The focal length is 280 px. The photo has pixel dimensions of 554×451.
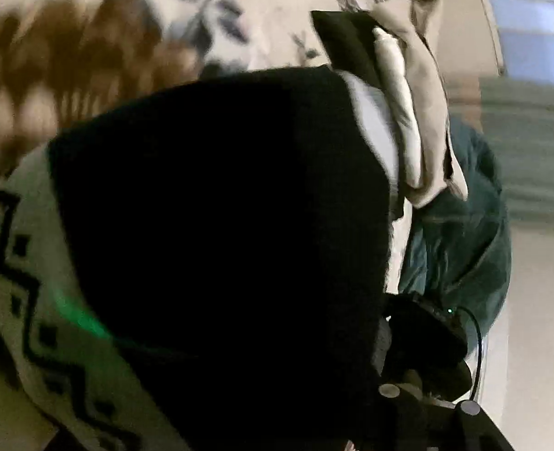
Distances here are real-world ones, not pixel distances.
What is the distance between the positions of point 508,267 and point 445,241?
410mm

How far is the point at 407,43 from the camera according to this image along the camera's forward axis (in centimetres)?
20.5

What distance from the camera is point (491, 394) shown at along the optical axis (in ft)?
2.263

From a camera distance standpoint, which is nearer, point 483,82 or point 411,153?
point 411,153

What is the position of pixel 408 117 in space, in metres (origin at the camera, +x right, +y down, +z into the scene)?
(0.128, -0.110, 0.240)

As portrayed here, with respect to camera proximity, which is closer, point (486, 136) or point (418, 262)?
point (418, 262)

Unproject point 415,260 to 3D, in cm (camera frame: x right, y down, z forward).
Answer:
(33.0, 7.6, 60.7)

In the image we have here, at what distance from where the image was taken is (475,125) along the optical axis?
1.093m

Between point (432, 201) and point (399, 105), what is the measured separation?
42.1 cm

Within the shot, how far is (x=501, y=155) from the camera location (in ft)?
3.600

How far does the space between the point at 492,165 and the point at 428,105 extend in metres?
0.822

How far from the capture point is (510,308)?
964 mm

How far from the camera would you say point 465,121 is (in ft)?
3.643

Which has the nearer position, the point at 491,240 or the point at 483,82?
the point at 491,240

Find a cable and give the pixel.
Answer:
[480,350]

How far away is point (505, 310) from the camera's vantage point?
38.11 inches

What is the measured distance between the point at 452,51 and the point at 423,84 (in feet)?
4.260

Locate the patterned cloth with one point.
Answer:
(47, 67)

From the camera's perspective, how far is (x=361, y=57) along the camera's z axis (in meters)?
0.203
